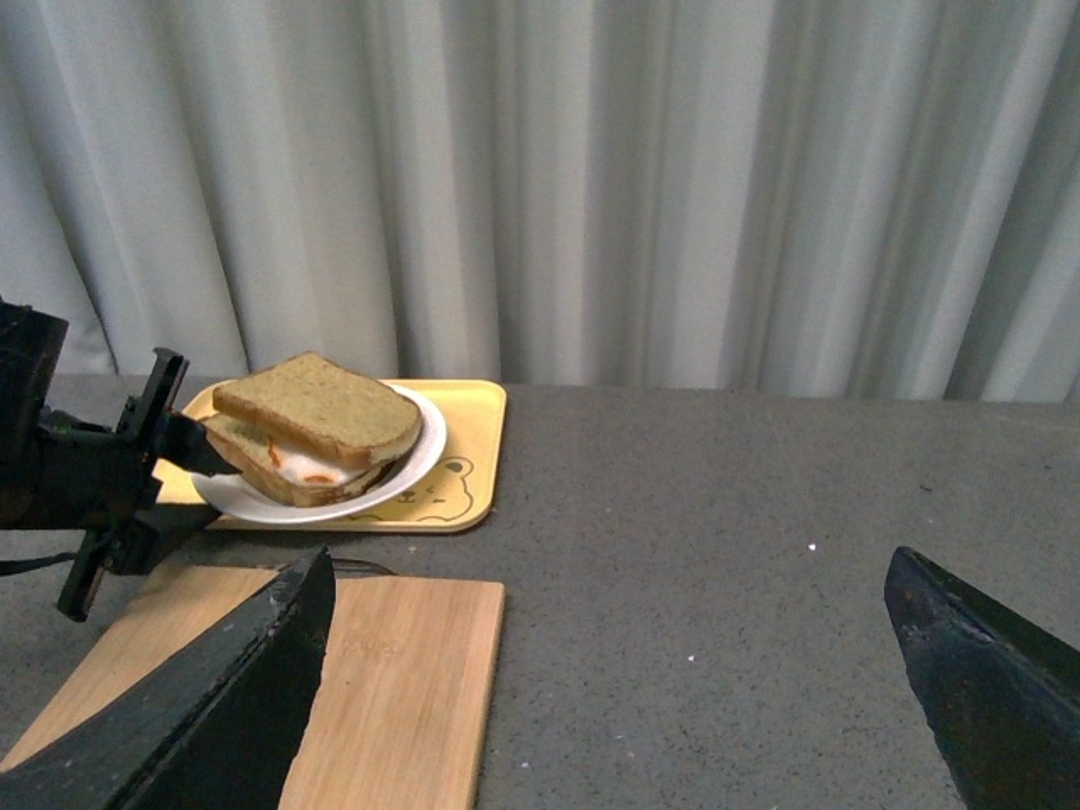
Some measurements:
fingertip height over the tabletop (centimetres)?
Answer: ~26.7 centimetres
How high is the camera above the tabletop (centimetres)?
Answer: ~33.7 centimetres
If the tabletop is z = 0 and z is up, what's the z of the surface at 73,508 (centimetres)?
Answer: ~11.3 centimetres
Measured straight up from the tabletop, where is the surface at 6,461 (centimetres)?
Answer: ~16.3 centimetres
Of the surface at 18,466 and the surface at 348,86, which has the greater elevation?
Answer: the surface at 348,86
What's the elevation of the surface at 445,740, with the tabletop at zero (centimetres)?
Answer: ~2.2 centimetres
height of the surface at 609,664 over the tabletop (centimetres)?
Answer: ~0.0 centimetres
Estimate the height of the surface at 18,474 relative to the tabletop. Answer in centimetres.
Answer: ~15.2 centimetres
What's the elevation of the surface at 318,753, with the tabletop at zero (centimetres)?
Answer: ~1.8 centimetres
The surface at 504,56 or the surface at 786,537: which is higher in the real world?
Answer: the surface at 504,56
